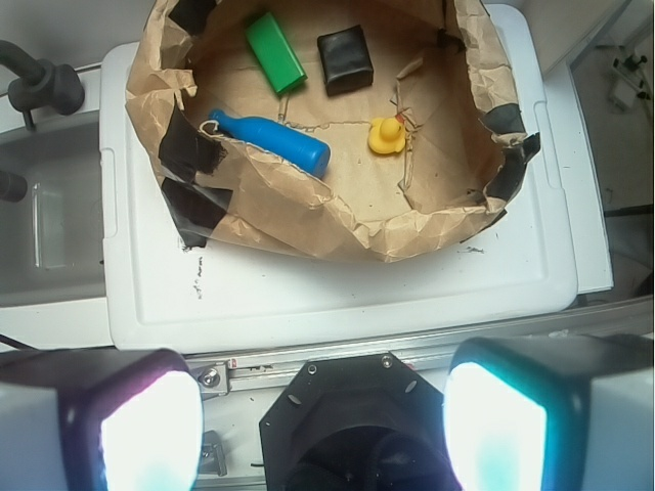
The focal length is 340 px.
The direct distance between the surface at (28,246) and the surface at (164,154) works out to 237 mm.
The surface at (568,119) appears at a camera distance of 296 mm.
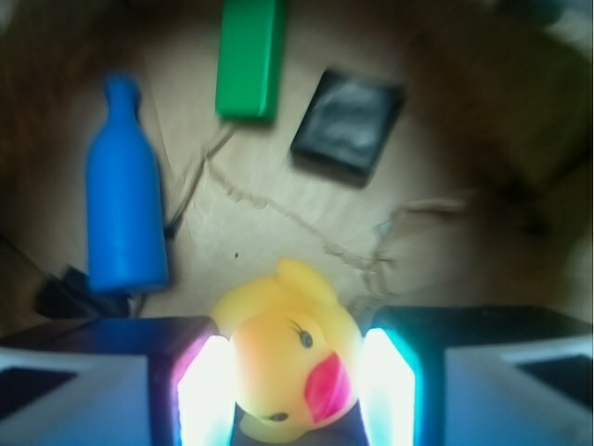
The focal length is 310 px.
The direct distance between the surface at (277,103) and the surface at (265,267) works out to 89 mm.
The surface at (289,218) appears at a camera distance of 171 mm.
